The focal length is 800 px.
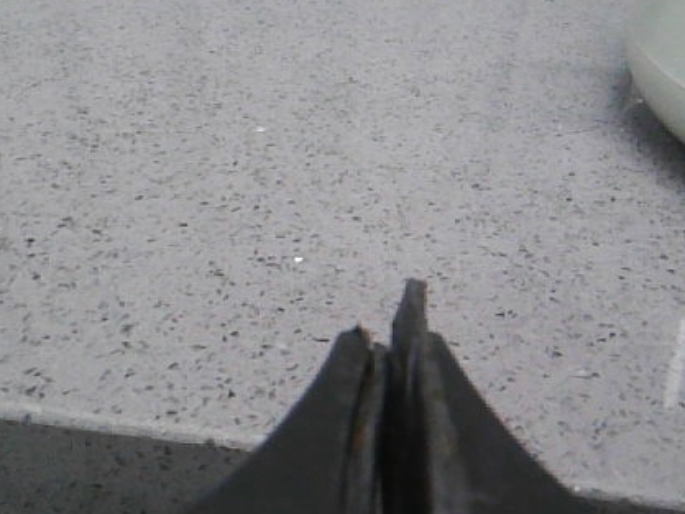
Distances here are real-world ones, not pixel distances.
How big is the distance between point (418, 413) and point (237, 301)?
0.420ft

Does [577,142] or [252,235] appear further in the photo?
[577,142]

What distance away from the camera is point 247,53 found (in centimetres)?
37.3

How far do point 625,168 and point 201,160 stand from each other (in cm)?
15.9

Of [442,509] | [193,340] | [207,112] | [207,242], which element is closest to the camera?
[442,509]

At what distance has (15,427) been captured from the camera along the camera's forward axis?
0.614ft

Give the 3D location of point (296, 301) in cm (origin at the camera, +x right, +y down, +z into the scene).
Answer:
(-1.3, 1.2, 22.4)

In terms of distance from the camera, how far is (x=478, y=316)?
0.732ft

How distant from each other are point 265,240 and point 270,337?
0.146 ft

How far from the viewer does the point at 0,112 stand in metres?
0.305

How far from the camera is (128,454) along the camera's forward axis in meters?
0.187

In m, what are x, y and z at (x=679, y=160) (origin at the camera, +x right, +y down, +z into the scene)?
(0.134, -0.039, 0.313)

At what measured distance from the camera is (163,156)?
0.937 feet

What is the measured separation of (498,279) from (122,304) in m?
0.106

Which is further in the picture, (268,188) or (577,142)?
(577,142)

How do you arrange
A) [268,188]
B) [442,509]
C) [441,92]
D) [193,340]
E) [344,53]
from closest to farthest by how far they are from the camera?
[442,509] → [193,340] → [268,188] → [441,92] → [344,53]

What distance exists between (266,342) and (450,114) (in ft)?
0.529

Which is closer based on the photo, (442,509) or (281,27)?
(442,509)

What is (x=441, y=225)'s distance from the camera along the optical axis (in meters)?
0.260

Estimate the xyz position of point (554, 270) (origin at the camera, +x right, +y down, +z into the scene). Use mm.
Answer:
(65, 4, 244)

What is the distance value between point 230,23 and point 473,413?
0.346 metres

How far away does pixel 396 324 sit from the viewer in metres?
0.129

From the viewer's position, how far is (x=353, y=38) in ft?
1.313
